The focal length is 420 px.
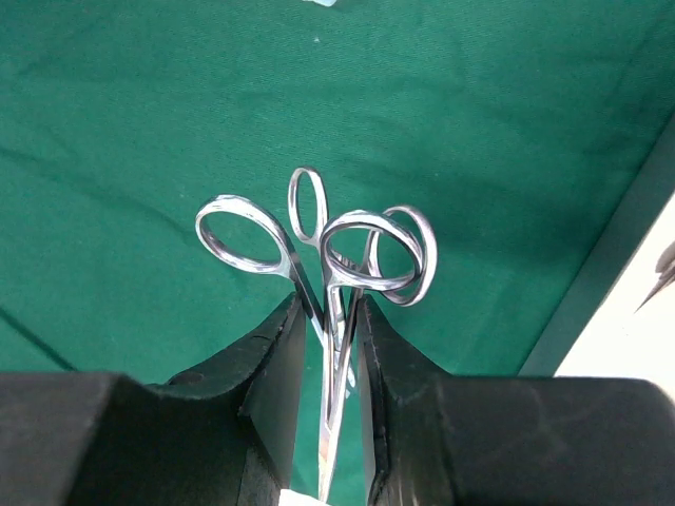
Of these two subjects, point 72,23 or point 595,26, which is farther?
point 72,23

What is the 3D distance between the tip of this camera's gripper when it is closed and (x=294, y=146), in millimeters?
77

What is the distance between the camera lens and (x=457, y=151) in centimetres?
17.1

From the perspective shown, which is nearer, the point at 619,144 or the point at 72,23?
the point at 619,144

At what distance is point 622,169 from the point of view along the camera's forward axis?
0.16 metres

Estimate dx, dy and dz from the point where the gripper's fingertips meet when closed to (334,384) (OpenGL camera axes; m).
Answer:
(0.001, -0.035, -0.015)

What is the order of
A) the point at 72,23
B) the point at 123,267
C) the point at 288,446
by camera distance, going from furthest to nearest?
the point at 123,267 → the point at 72,23 → the point at 288,446

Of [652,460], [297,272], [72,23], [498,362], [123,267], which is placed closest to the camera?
[652,460]

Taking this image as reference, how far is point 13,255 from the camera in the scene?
0.26 m

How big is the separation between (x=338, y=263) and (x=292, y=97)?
80 millimetres

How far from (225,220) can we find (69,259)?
115 millimetres

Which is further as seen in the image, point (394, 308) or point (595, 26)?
point (394, 308)

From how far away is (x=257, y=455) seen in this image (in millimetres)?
77

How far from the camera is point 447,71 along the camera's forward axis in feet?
0.52

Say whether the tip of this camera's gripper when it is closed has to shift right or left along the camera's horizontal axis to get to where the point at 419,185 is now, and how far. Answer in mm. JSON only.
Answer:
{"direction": "right", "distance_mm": 37}

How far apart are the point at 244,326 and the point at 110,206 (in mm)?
99

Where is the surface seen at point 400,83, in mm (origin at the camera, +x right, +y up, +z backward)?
(21, 66, -163)

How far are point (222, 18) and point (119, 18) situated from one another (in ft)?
0.15

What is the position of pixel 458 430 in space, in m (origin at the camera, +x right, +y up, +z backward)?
(0.009, -0.014, -0.032)

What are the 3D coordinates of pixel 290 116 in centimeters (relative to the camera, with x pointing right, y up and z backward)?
(-2.4, 5.8, -17.9)

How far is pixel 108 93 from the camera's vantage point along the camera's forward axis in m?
0.19

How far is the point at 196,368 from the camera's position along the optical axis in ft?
0.27

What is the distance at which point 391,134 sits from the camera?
17.4cm

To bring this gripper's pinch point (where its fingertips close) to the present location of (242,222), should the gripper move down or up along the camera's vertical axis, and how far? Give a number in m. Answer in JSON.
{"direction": "up", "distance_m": 0.033}

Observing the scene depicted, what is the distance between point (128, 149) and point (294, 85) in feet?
0.31

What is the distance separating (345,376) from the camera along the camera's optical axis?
0.16 metres

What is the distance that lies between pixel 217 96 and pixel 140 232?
93 millimetres
